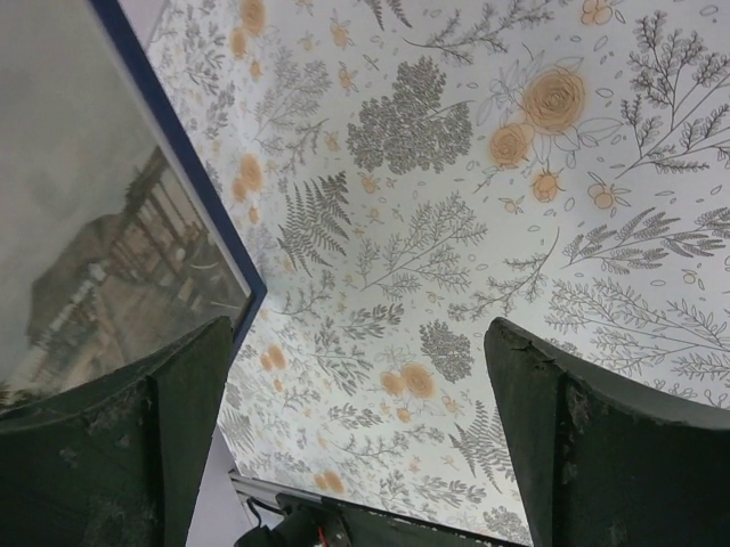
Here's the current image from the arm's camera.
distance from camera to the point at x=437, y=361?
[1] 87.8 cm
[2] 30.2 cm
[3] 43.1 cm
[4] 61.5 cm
[3] 43.1 cm
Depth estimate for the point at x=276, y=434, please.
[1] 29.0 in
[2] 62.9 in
[1] 29.0 in
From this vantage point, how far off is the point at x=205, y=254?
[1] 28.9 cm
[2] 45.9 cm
[2] 45.9 cm
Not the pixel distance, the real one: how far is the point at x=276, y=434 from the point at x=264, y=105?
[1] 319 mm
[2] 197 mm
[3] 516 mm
[3] 516 mm
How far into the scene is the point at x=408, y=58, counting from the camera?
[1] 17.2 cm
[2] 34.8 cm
[2] 34.8 cm
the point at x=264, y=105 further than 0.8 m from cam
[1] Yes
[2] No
[2] No
